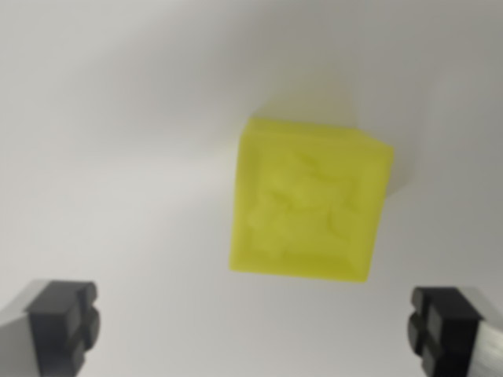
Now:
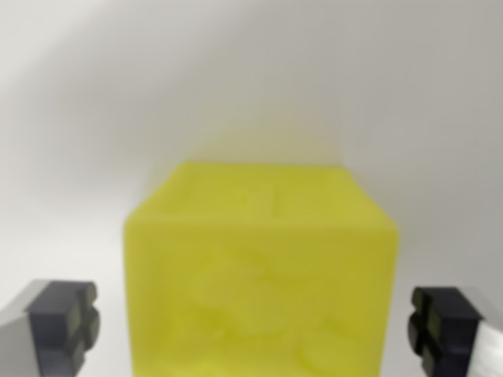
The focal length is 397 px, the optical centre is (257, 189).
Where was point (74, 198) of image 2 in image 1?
[169, 139]
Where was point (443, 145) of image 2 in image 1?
[426, 121]
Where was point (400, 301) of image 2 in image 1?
[388, 231]
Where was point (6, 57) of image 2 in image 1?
[136, 37]
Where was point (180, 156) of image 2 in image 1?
[246, 115]
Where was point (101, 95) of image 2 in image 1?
[198, 68]
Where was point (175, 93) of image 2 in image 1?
[248, 71]
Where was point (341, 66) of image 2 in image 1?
[362, 62]
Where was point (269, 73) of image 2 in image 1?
[313, 62]
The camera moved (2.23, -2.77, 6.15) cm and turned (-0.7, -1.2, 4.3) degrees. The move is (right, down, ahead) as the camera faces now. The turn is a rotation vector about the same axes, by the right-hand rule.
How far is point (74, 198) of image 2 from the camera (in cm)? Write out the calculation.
Same point in image 1: (169, 139)
Lens distortion: small
Corrected for the turn = (169, 139) rotated by (0.7, 1.2, -4.3) degrees = (174, 141)
Parallax in x = 174 - 74 = 100 px
Pixels from centre = 174 - 257 = -83 px
Depth = (focal length * move right - pixels from centre * move ahead) / parallax = (397 * 2.23 - (-83) * 6.15) / 100 = (885.31 - (-510.45)) / 100 = 1395.76 / 100 = 14.0 cm
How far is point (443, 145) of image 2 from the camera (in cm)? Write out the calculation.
Same point in image 1: (426, 121)
Lens distortion: small
Corrected for the turn = (426, 121) rotated by (0.7, 1.2, -4.3) degrees = (430, 102)
Parallax in y = 102 - 145 = -43 px
Pixels from centre = 102 - 189 = -87 px
Depth = (focal length * move down - pixels from centre * move ahead) / parallax = (397 * (-2.77) - (-87) * 6.15) / (-43) = (-1099.69 - (-535.05)) / (-43) = -564.64 / (-43) = 13.1 cm
